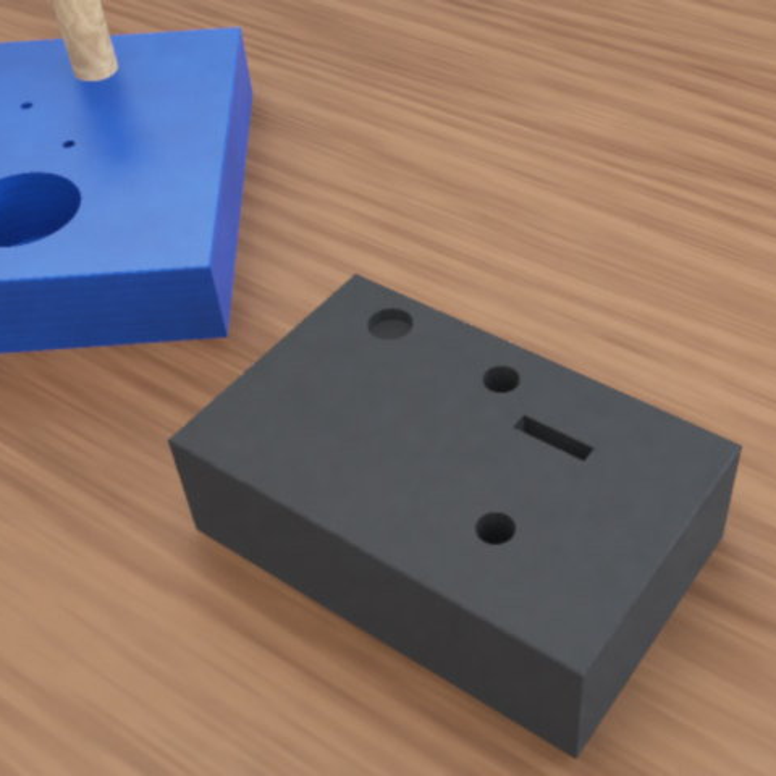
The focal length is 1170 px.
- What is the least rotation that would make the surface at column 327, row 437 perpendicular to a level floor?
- Around 90°.
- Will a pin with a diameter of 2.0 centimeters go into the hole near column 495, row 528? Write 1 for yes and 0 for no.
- 0
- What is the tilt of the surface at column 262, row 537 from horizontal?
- Around 90°.
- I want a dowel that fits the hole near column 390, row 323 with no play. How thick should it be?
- Around 1.3 centimeters.
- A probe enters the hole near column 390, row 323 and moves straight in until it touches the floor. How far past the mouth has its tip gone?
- Around 0.4 centimeters.
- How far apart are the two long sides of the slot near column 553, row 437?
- Around 0.5 centimeters.
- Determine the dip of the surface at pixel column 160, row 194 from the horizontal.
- Around 0°.
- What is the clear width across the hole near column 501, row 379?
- Around 1.0 centimeters.
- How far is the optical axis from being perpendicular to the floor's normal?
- Around 46°.
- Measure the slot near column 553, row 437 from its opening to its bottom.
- Around 0.7 centimeters.
